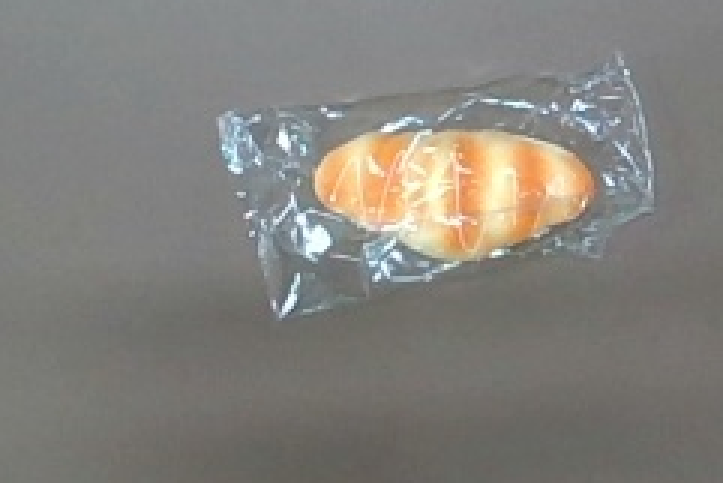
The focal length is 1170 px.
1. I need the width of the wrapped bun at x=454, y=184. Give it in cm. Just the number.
6.2
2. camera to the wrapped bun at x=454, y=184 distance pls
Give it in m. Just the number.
0.537
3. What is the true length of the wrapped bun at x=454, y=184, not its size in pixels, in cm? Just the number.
13.2
